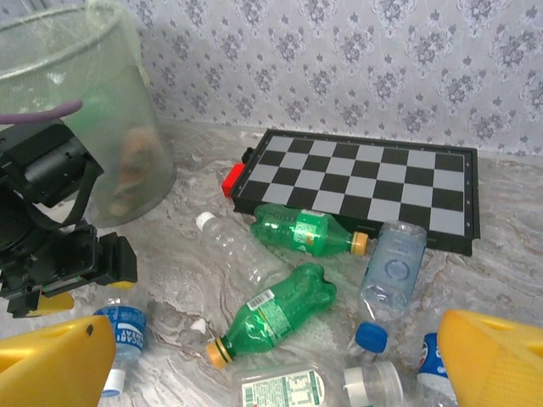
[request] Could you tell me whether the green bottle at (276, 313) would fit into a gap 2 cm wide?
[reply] no
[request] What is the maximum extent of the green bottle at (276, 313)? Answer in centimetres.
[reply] 15.3 cm
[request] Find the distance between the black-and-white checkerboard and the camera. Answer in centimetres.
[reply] 50.0 cm
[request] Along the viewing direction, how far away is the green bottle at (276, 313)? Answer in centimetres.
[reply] 36.3 cm
